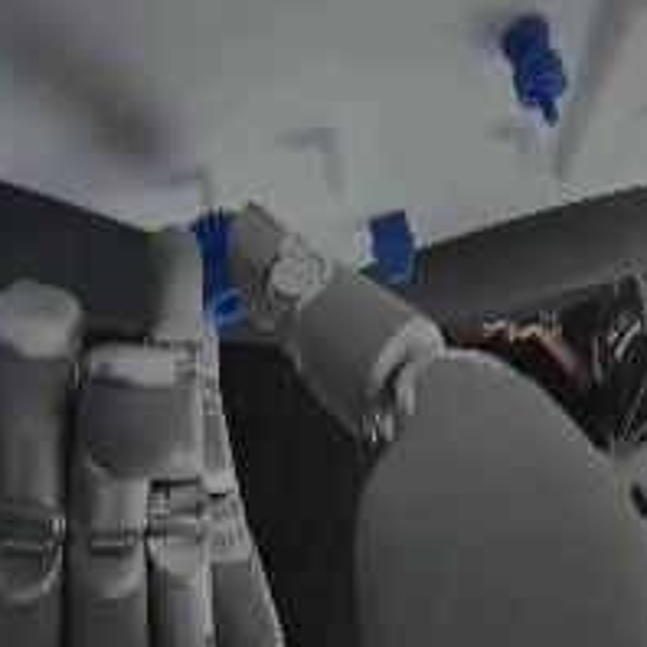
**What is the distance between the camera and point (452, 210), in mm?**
About 231 millimeters

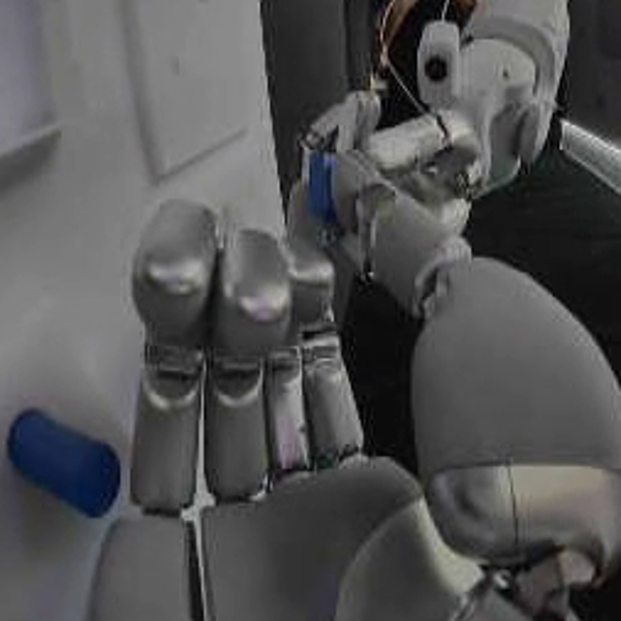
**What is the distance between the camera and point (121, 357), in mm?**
About 135 millimeters

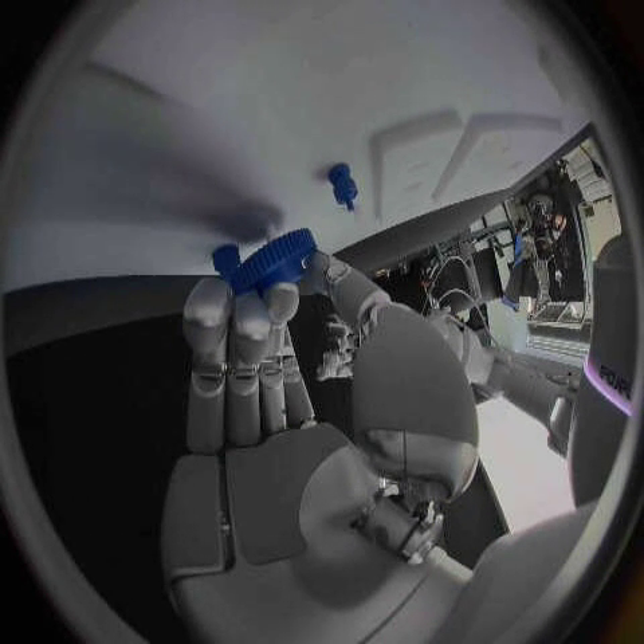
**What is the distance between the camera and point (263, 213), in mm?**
About 108 millimeters

